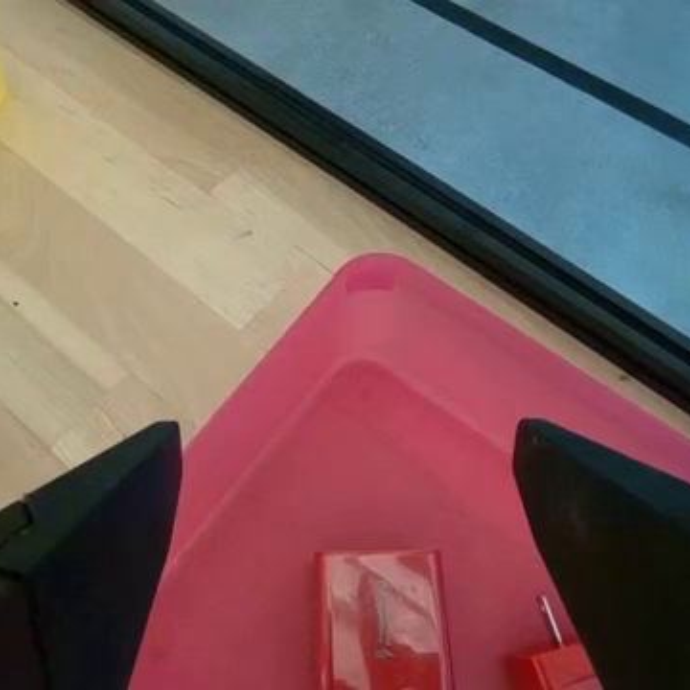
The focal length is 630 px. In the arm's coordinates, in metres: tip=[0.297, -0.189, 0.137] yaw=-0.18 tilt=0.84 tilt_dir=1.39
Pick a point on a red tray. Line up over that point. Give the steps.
Red tray: at (349, 453)
Spot straight below the gripper: (327, 558)
Error right in the picture: about 0.011 m
Error up in the picture: about 0.048 m
Picture right, in the arm's axes = (cos(yaw), sin(yaw)) = (cos(-0.18), sin(-0.18)) = (0.984, -0.179)
Picture up, in the arm's axes = (-sin(yaw), cos(yaw)) = (0.179, 0.984)
Move = error right * picture right + error up * picture up = 0.011 * (0.984, -0.179) + 0.048 * (0.179, 0.984) = (0.019, 0.045) m
Target = tip + move = (0.297, -0.189) + (0.019, 0.045) = (0.316, -0.144) m
Distance to move = sqrt(0.019^2 + 0.045^2) = 0.049 m
Already lined up (within 0.02 m)? 0.049 >= 0.02, so no
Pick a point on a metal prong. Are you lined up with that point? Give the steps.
Metal prong: at (545, 606)
Spot straight below the gripper: (327, 558)
Error right in the picture: about 0.085 m
Error up in the picture: about -0.013 m
Picture right, in the arm's axes = (cos(yaw), sin(yaw)) = (cos(-0.18), sin(-0.18)) = (0.984, -0.179)
Picture up, in the arm's axes = (-sin(yaw), cos(yaw)) = (0.179, 0.984)
Move = error right * picture right + error up * picture up = 0.085 * (0.984, -0.179) + (-0.013) * (0.179, 0.984) = (0.081, -0.028) m
Target = tip + move = (0.297, -0.189) + (0.081, -0.028) = (0.378, -0.217) m
Distance to move = sqrt(0.081^2 + (-0.028)^2) = 0.086 m
Lined up (within 0.02 m)? 0.086 >= 0.02, so no
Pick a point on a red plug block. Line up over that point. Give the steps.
Red plug block: at (384, 639)
Spot straight below the gripper: (327, 558)
Error right in the picture: about 0.018 m
Error up in the picture: about -0.025 m
Picture right, in the arm's axes = (cos(yaw), sin(yaw)) = (cos(-0.18), sin(-0.18)) = (0.984, -0.179)
Picture up, in the arm's axes = (-sin(yaw), cos(yaw)) = (0.179, 0.984)
Move = error right * picture right + error up * picture up = 0.018 * (0.984, -0.179) + (-0.025) * (0.179, 0.984) = (0.013, -0.028) m
Target = tip + move = (0.297, -0.189) + (0.013, -0.028) = (0.310, -0.217) m
Distance to move = sqrt(0.013^2 + (-0.028)^2) = 0.031 m
Already lined up (within 0.02 m)? 0.031 >= 0.02, so no
